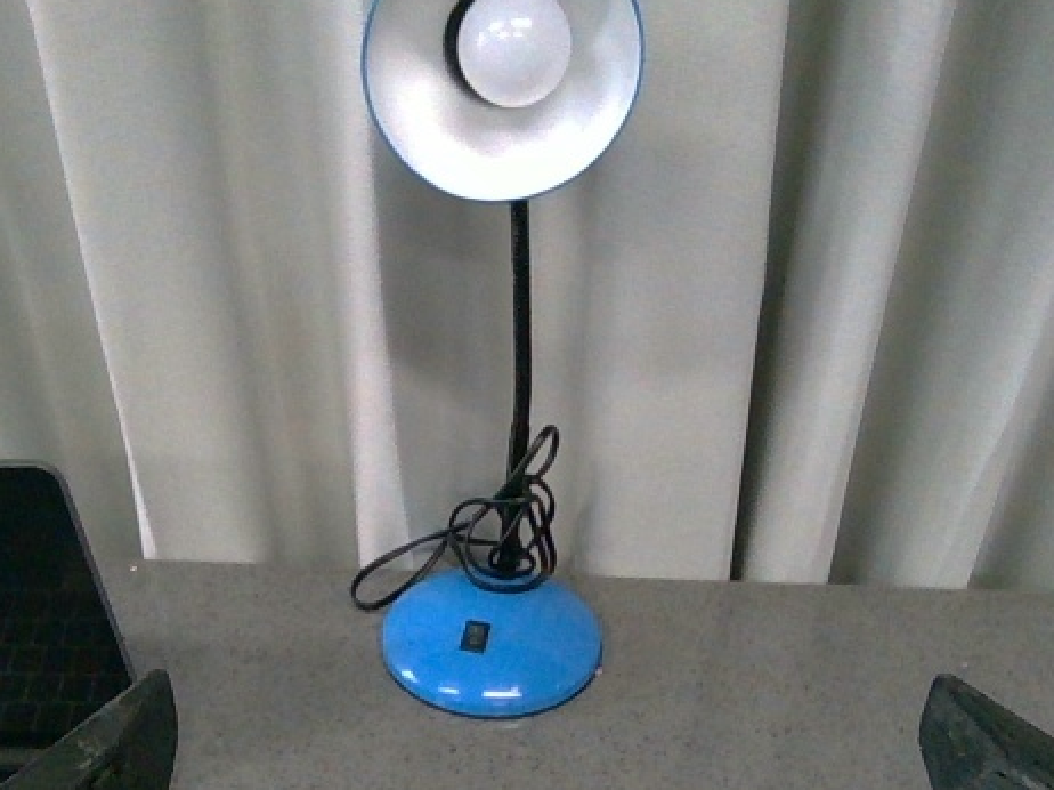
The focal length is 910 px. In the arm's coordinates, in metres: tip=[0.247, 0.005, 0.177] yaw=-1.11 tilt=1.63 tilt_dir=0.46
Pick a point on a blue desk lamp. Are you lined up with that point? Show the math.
Blue desk lamp: pixel (505, 37)
Going straight down, the gripper lands: below the picture
Offset right in the picture ≈ 0.012 m
Offset up in the picture ≈ 0.340 m
Picture right, in the arm's axes = (cos(yaw), sin(yaw)) = (cos(-1.11), sin(-1.11)) = (0.445, -0.896)
Picture up, in the arm's axes = (-sin(yaw), cos(yaw)) = (0.896, 0.445)
Move = offset right * picture right + offset up * picture up = 0.012 * (0.445, -0.896) + 0.340 * (0.896, 0.445) = (0.310, 0.141) m
New position = tip + move = (0.247, 0.005) + (0.310, 0.141) = (0.557, 0.146) m
Length of the move = sqrt(0.310^2 + 0.141^2) = 0.341 m
Lined up (within 0.02 m)? 0.341 >= 0.02, so no
